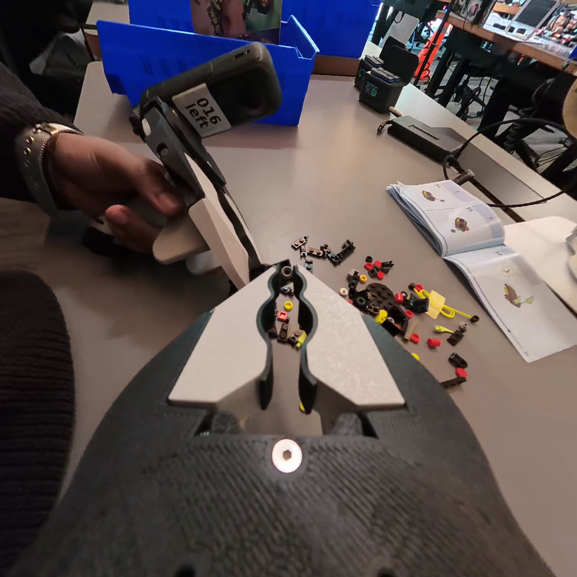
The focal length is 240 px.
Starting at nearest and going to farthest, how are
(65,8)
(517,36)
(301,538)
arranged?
(301,538)
(65,8)
(517,36)

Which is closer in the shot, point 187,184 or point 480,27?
point 187,184

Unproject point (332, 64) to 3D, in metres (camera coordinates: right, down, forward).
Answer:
(0.111, -0.563, 0.609)

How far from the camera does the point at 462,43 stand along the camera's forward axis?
4.957 feet

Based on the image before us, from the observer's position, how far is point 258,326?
0.088 meters

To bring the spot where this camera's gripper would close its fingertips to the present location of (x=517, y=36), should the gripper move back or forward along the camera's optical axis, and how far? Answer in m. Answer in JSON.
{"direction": "forward", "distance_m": 1.111}

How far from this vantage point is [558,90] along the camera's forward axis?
1129 mm

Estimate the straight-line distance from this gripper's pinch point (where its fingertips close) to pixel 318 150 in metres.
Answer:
0.327

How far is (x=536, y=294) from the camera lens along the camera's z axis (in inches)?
10.80

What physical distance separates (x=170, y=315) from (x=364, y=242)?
22.4cm

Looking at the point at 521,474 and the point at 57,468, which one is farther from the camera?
the point at 521,474

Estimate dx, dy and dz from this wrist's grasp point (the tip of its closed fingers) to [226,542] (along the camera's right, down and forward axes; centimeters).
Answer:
(-1.0, 5.6, -11.3)

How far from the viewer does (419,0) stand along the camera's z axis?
1.695 m

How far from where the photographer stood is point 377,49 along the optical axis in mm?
766

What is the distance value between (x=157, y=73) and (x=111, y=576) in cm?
48.2

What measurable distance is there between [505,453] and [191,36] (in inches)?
21.49

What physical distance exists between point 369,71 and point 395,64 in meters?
0.062

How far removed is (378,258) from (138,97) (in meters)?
0.419

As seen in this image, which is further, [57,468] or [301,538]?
[57,468]

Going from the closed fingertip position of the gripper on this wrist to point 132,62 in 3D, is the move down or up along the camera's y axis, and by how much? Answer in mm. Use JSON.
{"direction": "up", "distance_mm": 288}

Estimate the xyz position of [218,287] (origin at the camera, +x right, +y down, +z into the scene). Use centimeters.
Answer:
(-6.6, -0.1, 22.9)

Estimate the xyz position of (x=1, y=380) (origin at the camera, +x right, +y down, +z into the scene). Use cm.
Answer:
(-15.6, 5.0, 13.2)

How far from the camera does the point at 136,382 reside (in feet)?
0.225

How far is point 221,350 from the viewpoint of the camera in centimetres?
7.8

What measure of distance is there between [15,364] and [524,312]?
1.410ft

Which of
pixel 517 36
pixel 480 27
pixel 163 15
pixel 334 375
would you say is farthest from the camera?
pixel 480 27

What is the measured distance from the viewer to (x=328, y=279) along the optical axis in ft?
0.829
